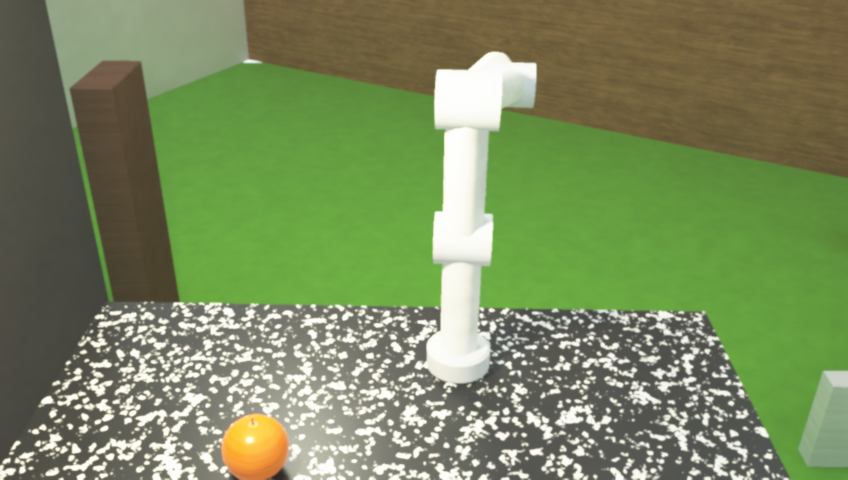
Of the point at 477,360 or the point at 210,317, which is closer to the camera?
the point at 477,360

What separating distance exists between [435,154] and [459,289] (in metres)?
2.751

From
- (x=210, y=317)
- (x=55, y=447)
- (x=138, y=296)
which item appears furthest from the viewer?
(x=138, y=296)

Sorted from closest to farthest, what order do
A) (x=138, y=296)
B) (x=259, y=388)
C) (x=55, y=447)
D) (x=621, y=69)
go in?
(x=55, y=447)
(x=259, y=388)
(x=138, y=296)
(x=621, y=69)

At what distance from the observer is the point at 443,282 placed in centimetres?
104.0

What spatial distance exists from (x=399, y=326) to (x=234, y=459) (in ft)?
1.197

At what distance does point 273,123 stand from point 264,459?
3315mm

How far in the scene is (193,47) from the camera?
4540 mm

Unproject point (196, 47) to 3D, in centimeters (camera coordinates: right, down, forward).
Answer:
(-127.2, -107.6, 456.1)

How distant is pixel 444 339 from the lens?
3.527ft

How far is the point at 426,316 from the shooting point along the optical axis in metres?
1.216

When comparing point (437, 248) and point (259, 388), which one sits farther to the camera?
point (259, 388)

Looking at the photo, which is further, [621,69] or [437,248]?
[621,69]

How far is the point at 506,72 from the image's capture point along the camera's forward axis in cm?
110.5

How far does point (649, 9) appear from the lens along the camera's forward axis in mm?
3678

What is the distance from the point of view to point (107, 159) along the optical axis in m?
2.102

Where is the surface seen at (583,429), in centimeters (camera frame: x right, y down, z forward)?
(19.7, 23.4, 100.7)

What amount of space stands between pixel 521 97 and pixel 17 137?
0.670 m

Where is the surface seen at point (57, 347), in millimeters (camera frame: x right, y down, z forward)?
(-486, 142, 1081)

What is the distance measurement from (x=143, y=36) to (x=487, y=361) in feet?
12.083

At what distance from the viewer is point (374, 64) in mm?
4536

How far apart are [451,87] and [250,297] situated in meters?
1.941

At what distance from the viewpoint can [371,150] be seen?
3.771m
